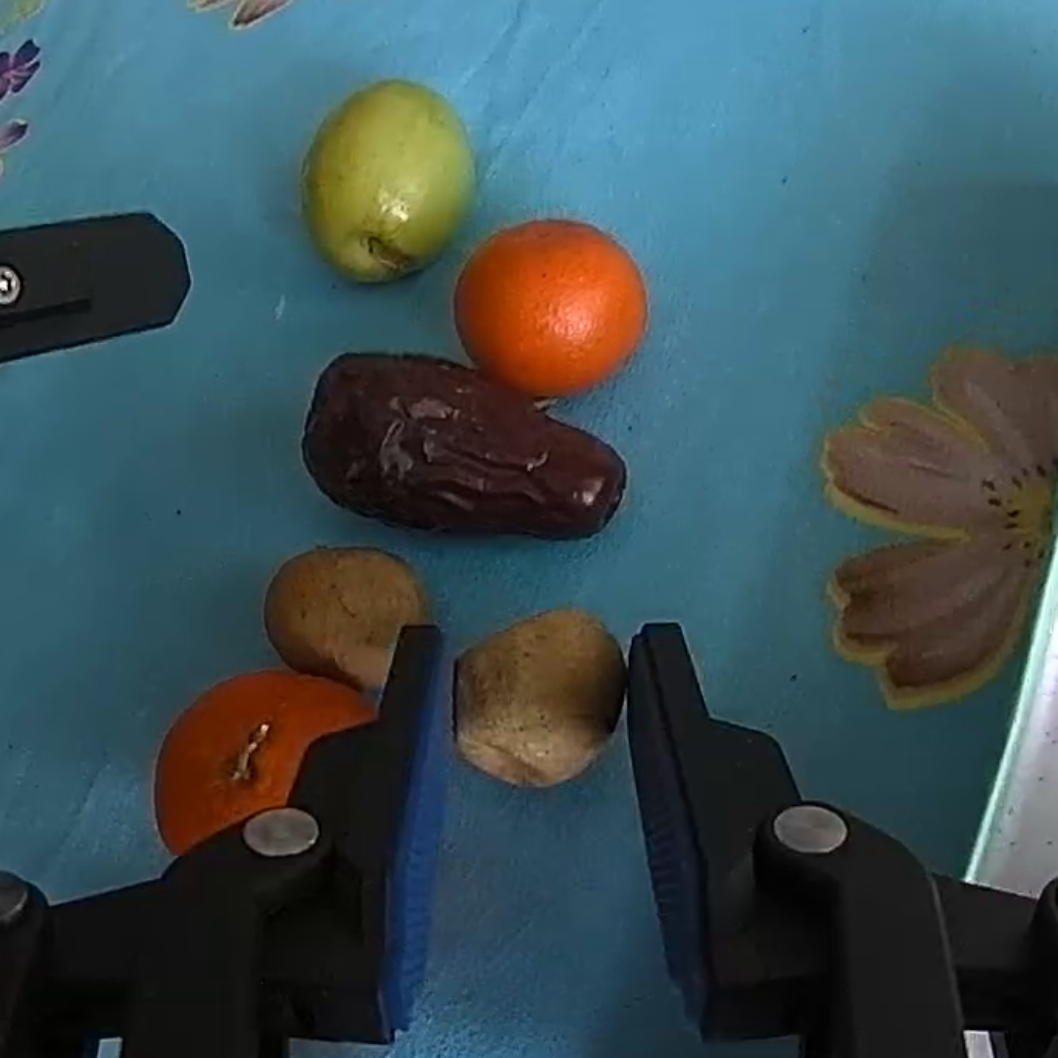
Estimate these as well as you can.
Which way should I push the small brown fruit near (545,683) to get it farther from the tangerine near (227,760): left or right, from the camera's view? right
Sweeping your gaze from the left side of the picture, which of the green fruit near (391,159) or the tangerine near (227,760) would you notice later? the green fruit
